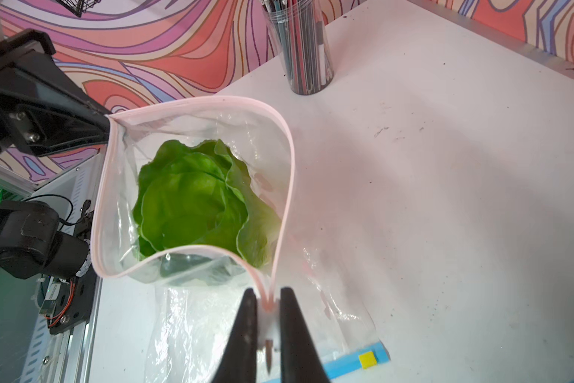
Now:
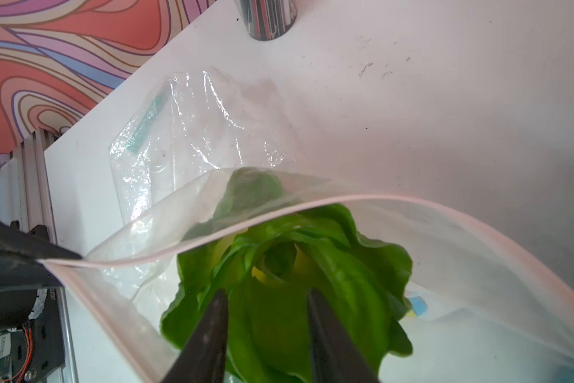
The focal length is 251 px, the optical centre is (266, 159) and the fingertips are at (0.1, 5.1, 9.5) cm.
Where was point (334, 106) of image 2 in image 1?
[346, 157]
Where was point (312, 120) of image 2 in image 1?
[326, 166]
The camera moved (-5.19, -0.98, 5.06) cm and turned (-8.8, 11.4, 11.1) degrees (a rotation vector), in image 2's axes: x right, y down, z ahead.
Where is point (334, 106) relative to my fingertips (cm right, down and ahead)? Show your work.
Match in image 1: (346, 157)
Lens distortion: small
Corrected for the turn = (346, 157) rotated by (8.8, -11.4, -11.1) degrees = (289, 109)
Parallax in x = 289 - 334 = -45 px
Pixels from centre = 289 - 266 = 23 px
Depth = (focal length · move right - pixels from centre · move ahead) / parallax = (251 · (-5.19) - 23 · 5.06) / (-45) = (-1302.69 - 116.38) / (-45) = -1419.07 / (-45) = 31.5 cm
Right of the camera ≈ 8.7 cm
Down from the camera ≈ -6.3 cm
Offset = (right, down, depth) - fingertips = (8.7, -6.3, 31.5) - (0.1, 5.1, 9.5) = (8.6, -11.4, 22.0) cm
Between the fingers? no
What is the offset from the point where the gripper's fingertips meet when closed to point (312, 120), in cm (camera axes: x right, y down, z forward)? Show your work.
Match in image 1: (326, 166)
Lens distortion: small
Corrected for the turn = (326, 166) rotated by (8.8, -11.4, -11.1) degrees = (272, 121)
Parallax in x = 272 - 312 = -40 px
Pixels from centre = 272 - 266 = 6 px
Depth = (focal length · move right - pixels from centre · move ahead) / parallax = (251 · (-5.19) - 6 · 5.06) / (-40) = (-1302.69 - 30.36) / (-40) = -1333.05 / (-40) = 33.3 cm
Right of the camera ≈ 6.2 cm
Down from the camera ≈ -4.8 cm
Offset = (right, down, depth) - fingertips = (6.2, -4.8, 33.3) - (0.1, 5.1, 9.5) = (6.1, -9.9, 23.8) cm
Between the fingers? no
